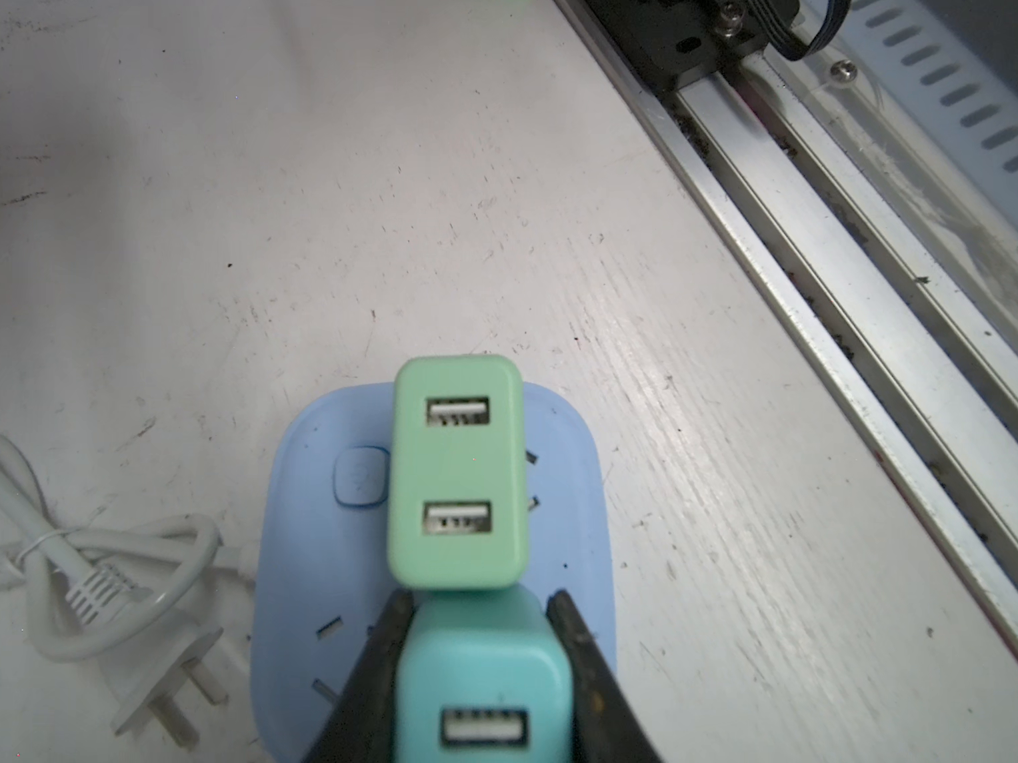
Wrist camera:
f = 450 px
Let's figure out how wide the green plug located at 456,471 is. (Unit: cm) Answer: 2.5cm
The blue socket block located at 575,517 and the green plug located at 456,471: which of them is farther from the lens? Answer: the blue socket block
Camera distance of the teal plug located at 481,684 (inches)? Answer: 2.6in
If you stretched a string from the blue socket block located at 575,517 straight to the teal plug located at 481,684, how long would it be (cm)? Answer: 6.2cm
